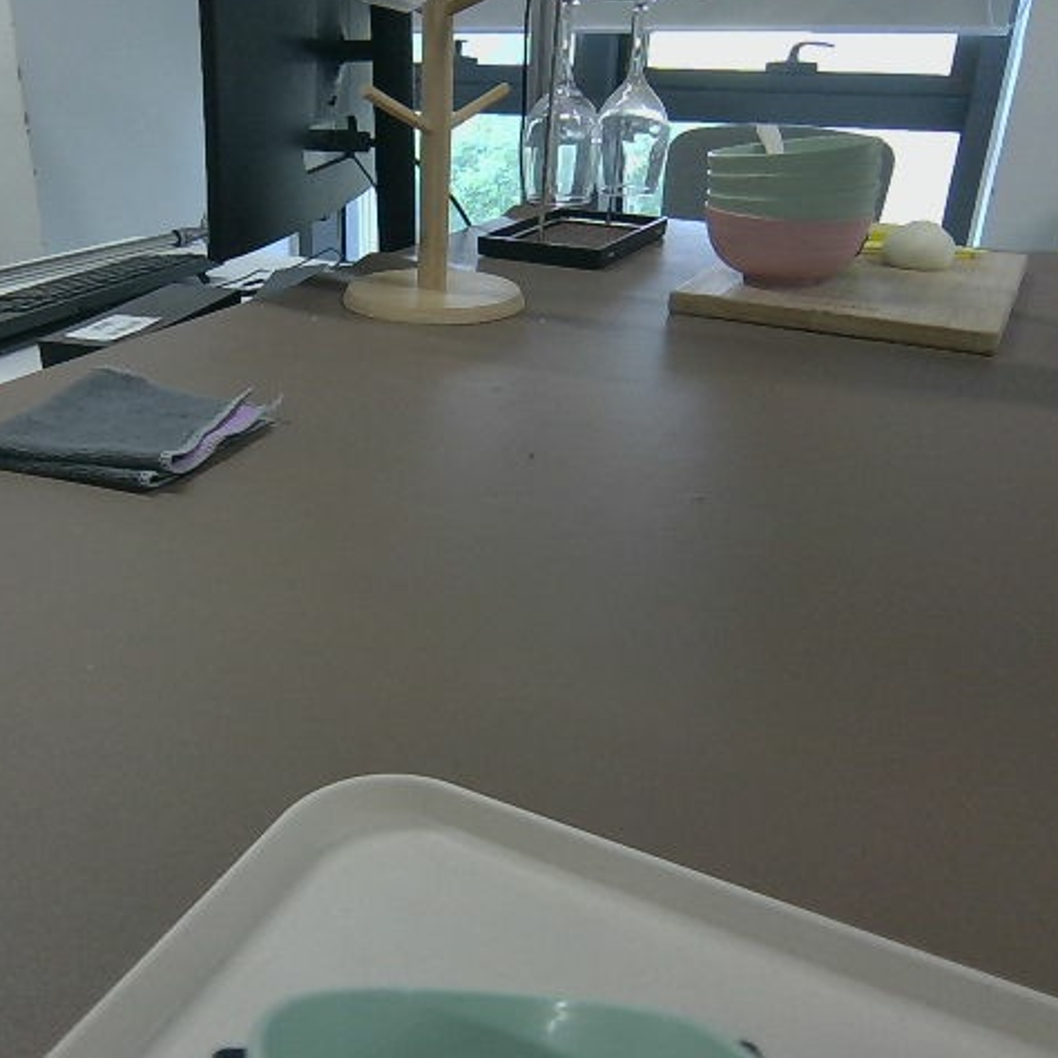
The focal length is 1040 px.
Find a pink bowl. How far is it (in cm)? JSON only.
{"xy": [773, 253], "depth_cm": 82.0}
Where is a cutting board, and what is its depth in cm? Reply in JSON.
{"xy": [956, 309], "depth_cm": 78.0}
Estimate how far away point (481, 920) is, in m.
0.26
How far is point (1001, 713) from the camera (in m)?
0.35
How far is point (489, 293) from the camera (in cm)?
84.0
